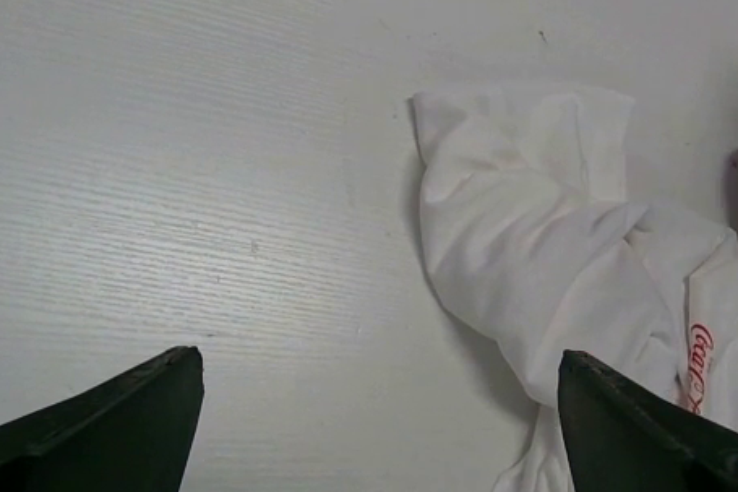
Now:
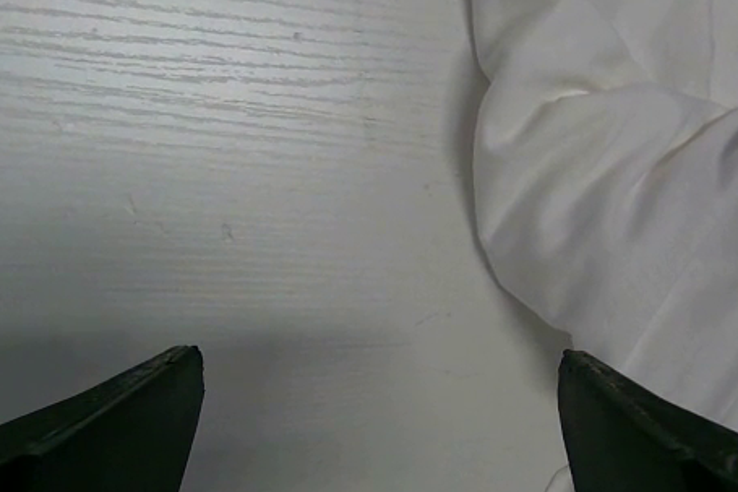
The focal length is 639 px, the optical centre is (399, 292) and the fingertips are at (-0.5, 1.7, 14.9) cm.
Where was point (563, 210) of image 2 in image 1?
[482, 245]
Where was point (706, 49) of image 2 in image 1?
[580, 162]
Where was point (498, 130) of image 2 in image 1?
[434, 193]
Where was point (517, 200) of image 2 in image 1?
[451, 243]
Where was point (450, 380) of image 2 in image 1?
[408, 376]
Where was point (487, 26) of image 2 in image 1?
[426, 136]
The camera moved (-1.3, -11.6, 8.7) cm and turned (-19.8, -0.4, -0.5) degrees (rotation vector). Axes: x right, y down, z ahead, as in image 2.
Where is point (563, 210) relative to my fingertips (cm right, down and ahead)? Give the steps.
Same point in image 1: (482, 245)
Lens distortion: small
Corrected for the turn = (482, 245) rotated by (19.8, 0.4, 0.5) degrees = (496, 8)
Parallax in y = 8 − 210 = -202 px
Pixels from centre = 8 − 292 = -284 px
Depth = (focal length × move down − pixels from centre × move ahead) / parallax = (639 × (-11.6) − (-284) × 8.7) / (-202) = (-7412.4 − (-2470.8)) / (-202) = -4941.6 / (-202) = 24.5 cm
Right of the camera = (x − centre x) × depth / focal length = (563 − 399) × 24.5 / 639 = 6.3 cm
Down from the camera = (y − centre y) × depth / focal length = (210 − 292) × 24.5 / 639 = -3.1 cm
Offset = (right, down, depth) − fingertips = (6.3, -3.1, 24.5) − (-0.5, 1.7, 14.9) = (6.8, -4.8, 9.6) cm
If I closed now, would that point be between the fingertips? no
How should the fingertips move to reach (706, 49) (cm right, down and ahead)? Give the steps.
Same point in image 1: (580, 162)
Lens distortion: small
Corrected for the turn = (580, 162) rotated by (19.8, 0.4, 0.5) degrees = (614, -95)
Parallax in y = -95 − 49 = -144 px
Pixels from centre = -95 − 292 = -387 px
Depth = (focal length × move down − pixels from centre × move ahead) / parallax = (639 × (-11.6) − (-387) × 8.7) / (-144) = (-7412.4 − (-3366.9)) / (-144) = -4045.5 / (-144) = 28.1 cm
Right of the camera ≈ 13.6 cm
Down from the camera ≈ -10.8 cm
Offset = (right, down, depth) − fingertips = (13.6, -10.8, 28.1) − (-0.5, 1.7, 14.9) = (14.1, -12.5, 13.2) cm
If I closed now, would that point be between the fingertips? no
